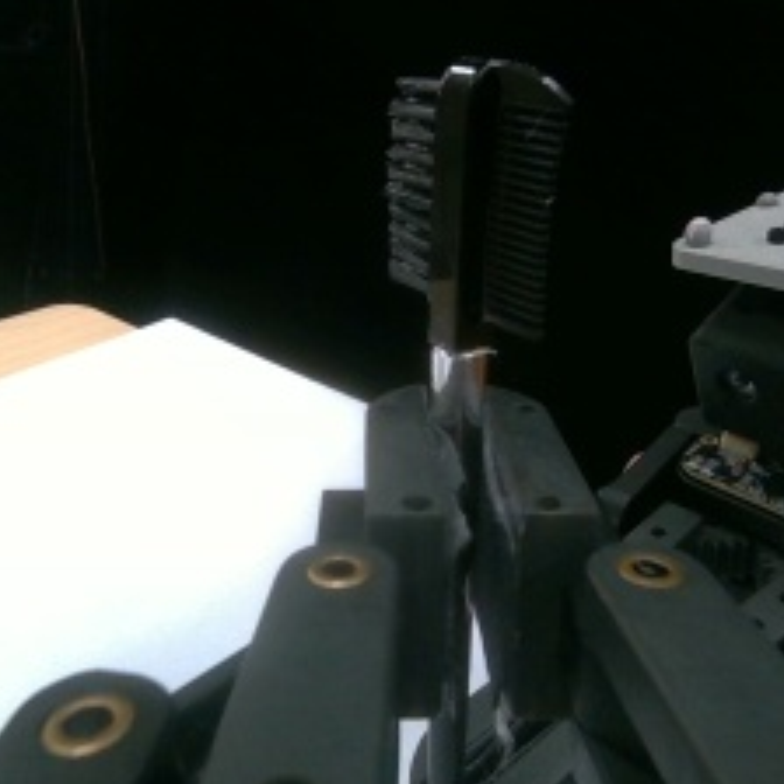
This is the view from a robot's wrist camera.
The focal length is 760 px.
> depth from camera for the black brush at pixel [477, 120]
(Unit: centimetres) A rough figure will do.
About 9 cm
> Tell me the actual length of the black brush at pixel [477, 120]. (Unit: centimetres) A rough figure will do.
About 3 cm
